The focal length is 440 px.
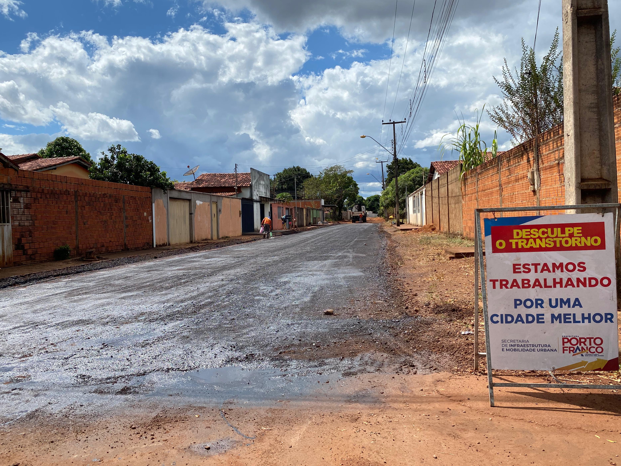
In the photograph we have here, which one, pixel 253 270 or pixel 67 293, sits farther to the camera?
pixel 253 270

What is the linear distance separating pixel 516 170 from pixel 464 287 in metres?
5.30

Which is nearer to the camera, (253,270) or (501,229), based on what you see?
(501,229)

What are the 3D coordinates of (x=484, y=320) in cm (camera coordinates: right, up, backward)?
(144, -72, -362)

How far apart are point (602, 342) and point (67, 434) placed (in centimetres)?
410

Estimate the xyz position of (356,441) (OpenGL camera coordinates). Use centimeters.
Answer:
(30, -138, -293)

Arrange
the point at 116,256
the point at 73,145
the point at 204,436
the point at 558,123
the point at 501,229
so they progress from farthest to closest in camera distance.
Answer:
the point at 73,145, the point at 116,256, the point at 558,123, the point at 501,229, the point at 204,436

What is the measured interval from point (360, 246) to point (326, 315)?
1304 centimetres

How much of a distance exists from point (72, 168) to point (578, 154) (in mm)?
29867

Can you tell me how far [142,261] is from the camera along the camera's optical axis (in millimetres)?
14971

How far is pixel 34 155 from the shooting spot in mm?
28778

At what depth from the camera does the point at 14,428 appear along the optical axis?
3.20m

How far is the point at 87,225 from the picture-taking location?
1692 centimetres

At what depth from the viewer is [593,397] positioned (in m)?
3.55

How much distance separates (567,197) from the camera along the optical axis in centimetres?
563

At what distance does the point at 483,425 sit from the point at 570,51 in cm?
487

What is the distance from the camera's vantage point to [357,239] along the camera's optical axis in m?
24.3

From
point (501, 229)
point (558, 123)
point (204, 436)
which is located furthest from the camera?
point (558, 123)

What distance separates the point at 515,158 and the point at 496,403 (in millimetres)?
9605

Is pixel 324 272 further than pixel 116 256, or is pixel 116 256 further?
pixel 116 256

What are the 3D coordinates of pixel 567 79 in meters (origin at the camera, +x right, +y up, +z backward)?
(3.33, 1.99, -5.64)

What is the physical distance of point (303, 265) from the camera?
12.4 m

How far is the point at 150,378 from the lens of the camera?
163 inches
